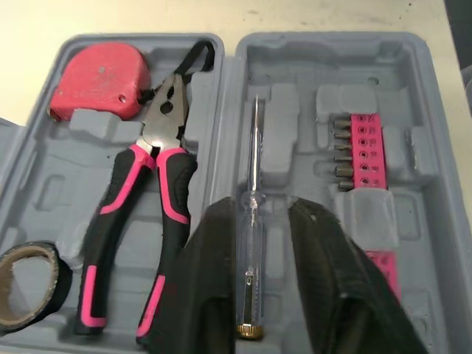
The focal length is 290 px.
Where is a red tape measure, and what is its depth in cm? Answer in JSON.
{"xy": [99, 77], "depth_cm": 18.9}
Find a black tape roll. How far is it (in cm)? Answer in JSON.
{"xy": [29, 284], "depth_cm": 15.2}
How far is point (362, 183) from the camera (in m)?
0.149
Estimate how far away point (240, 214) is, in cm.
15.3
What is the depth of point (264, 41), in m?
0.189
